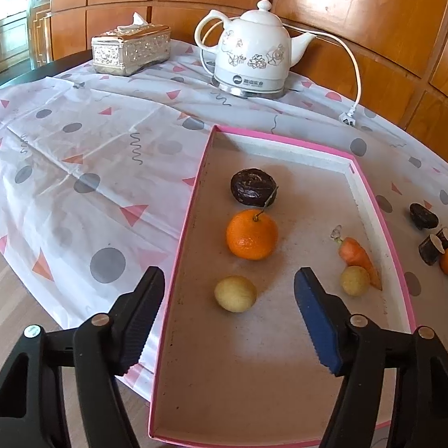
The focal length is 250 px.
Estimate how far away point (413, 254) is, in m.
0.237
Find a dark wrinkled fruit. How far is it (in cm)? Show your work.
Location: (251, 187)
Opposite edges: (233, 175), (269, 197)
Apparent size = √((269 − 233)² + (197 − 175)²) = 42 px
Actual size ≈ 3.9 cm
Depth = focal length × actual size / apparent size = 250 × 3.9 / 42 = 23.2 cm
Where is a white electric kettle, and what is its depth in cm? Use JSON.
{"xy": [256, 52], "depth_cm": 37.6}
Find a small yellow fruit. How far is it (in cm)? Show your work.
Location: (235, 294)
Opposite edges: (227, 276), (244, 311)
Apparent size = √((244 − 227)² + (311 − 276)²) = 39 px
Actual size ≈ 2.6 cm
Depth = focal length × actual size / apparent size = 250 × 2.6 / 39 = 16.7 cm
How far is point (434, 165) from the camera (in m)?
0.403
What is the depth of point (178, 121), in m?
0.335
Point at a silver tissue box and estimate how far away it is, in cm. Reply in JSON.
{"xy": [128, 48], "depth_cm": 41.9}
